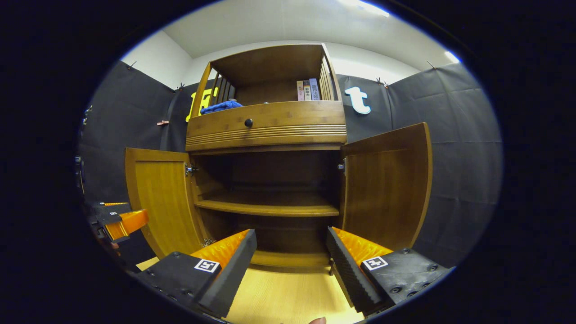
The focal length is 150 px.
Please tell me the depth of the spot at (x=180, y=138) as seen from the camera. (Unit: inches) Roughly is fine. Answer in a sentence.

The spot at (x=180, y=138) sits about 34 inches away.

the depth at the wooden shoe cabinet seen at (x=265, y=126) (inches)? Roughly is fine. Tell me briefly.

16 inches from the camera.

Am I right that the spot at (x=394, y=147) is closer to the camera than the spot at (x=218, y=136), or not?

yes

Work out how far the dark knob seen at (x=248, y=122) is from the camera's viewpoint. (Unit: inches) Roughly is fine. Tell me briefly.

15 inches from the camera.

